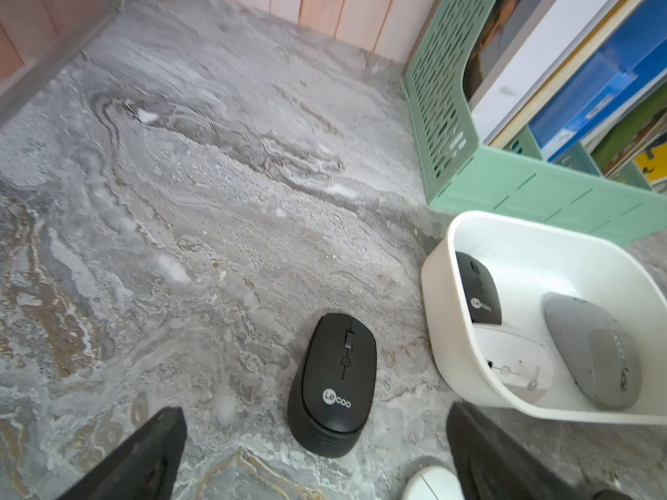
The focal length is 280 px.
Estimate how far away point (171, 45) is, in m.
0.366
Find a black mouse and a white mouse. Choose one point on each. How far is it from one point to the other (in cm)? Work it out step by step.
Black mouse: at (329, 401), depth: about 18.8 cm
White mouse: at (435, 483), depth: about 19.6 cm
Offset in the image plane: about 9.4 cm
Depth offset = 19.6 - 18.8 = 0.8 cm
Straight-line distance = sqrt(offset in the image plane^2 + depth offset^2) = sqrt(9.4^2 + 0.8^2) = 9.4 cm
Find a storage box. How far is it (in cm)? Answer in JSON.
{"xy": [538, 259], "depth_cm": 31.4}
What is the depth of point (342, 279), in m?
0.268
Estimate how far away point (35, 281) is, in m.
0.206
